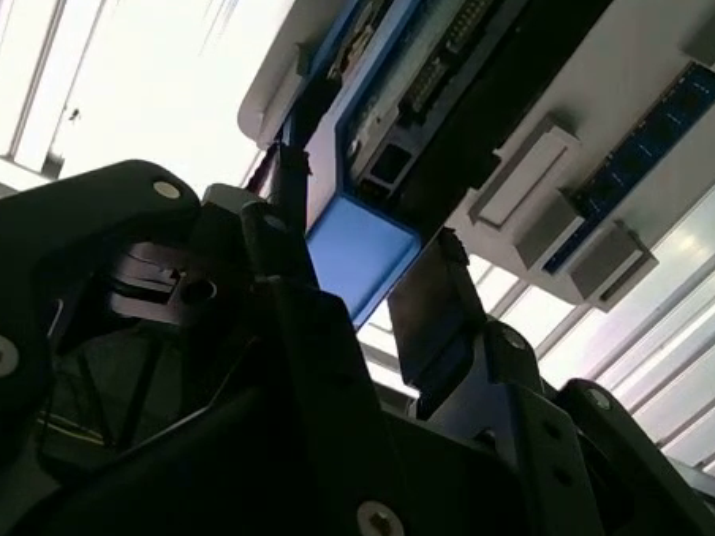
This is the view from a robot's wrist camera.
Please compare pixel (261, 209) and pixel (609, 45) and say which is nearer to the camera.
The nearer to the camera, of pixel (261, 209) and pixel (609, 45), is pixel (261, 209).

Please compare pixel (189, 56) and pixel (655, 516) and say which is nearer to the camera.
The nearer to the camera, of pixel (189, 56) and pixel (655, 516), is pixel (655, 516).

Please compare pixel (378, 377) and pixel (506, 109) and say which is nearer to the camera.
The nearer to the camera, of pixel (378, 377) and pixel (506, 109), is pixel (506, 109).

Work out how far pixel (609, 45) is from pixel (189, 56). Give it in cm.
A string stretched from pixel (609, 45) to pixel (189, 56) would measure 17.8 cm.

